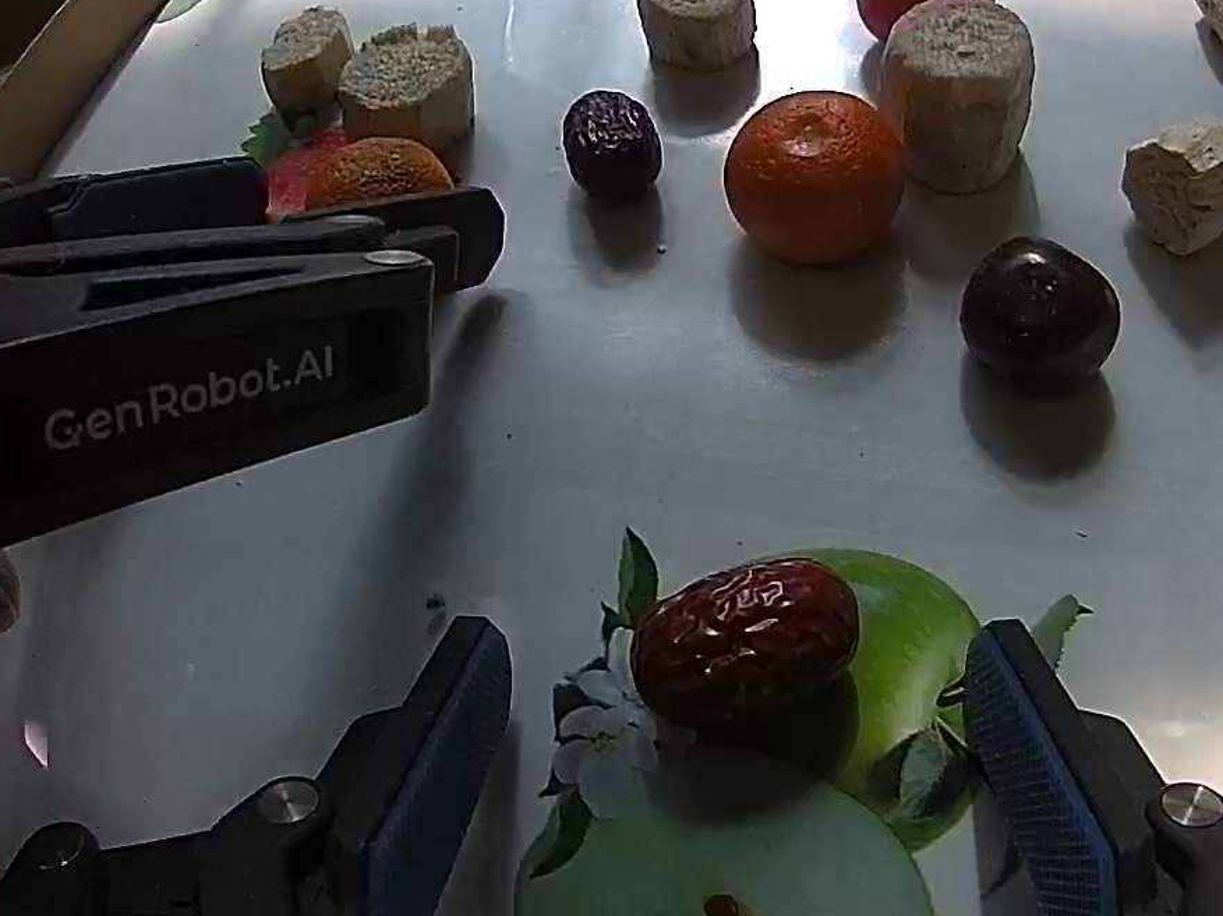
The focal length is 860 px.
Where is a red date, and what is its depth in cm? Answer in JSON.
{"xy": [743, 640], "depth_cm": 10.9}
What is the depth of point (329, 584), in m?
0.14
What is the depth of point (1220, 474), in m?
0.13
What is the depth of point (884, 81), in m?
0.15
